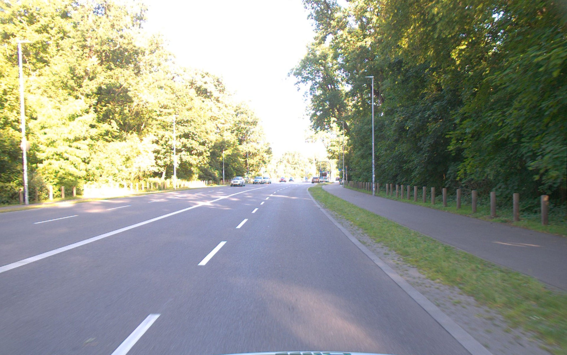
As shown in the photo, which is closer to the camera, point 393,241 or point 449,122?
point 393,241

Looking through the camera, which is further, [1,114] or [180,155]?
[180,155]

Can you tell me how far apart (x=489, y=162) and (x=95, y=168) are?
118 feet

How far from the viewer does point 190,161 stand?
6059 cm

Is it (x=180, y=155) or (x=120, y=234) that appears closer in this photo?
(x=120, y=234)

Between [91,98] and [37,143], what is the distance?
14821mm

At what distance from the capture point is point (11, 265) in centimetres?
807

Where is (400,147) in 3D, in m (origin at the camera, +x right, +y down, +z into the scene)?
(7.63, -1.75, 32.39)

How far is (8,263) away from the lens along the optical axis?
8281 mm

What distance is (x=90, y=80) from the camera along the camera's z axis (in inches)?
1894

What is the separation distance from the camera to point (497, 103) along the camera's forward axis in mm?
17954

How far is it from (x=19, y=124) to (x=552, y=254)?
2884 cm

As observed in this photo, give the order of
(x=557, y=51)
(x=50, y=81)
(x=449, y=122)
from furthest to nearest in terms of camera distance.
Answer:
(x=50, y=81)
(x=449, y=122)
(x=557, y=51)

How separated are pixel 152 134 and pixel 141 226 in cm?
4659

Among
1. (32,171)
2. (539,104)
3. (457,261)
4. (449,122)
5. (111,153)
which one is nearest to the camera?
(457,261)

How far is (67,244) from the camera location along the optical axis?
10.6 metres

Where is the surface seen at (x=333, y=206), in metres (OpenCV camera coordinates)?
(2.40, 1.62, 25.16)

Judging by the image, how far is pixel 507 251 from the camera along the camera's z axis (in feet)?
31.9

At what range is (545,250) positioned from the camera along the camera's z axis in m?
9.83

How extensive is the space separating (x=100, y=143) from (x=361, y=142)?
26183 mm

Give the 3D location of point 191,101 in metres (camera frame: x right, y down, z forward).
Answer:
(-12.87, -9.31, 63.46)

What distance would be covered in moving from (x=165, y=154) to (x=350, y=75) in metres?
26.3

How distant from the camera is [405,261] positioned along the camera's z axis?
895 cm
